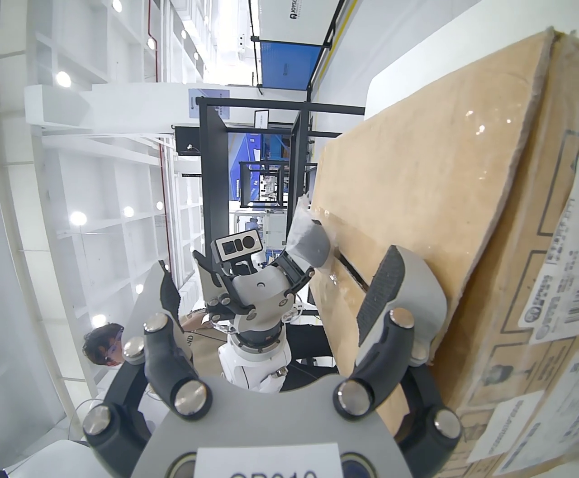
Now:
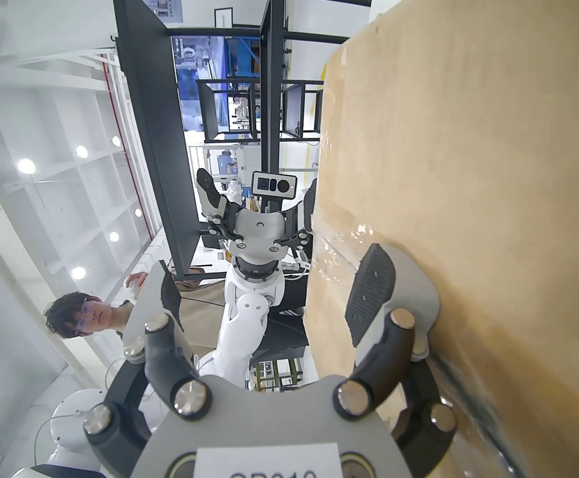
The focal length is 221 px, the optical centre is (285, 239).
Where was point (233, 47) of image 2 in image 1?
[267, 139]
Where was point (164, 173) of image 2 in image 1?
[212, 224]
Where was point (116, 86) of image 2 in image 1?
[167, 163]
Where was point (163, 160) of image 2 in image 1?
[213, 214]
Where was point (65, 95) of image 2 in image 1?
[126, 166]
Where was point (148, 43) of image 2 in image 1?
[215, 137]
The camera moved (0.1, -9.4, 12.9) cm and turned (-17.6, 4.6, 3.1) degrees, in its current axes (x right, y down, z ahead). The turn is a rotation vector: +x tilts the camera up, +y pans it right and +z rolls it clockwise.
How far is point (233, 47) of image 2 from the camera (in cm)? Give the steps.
Same point in image 1: (267, 139)
Lens distortion: too large to triangulate
Estimated depth ~ 278.7 cm
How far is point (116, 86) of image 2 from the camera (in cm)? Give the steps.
Same point in image 1: (167, 163)
Lens distortion: too large to triangulate
Estimated depth ~ 357.1 cm
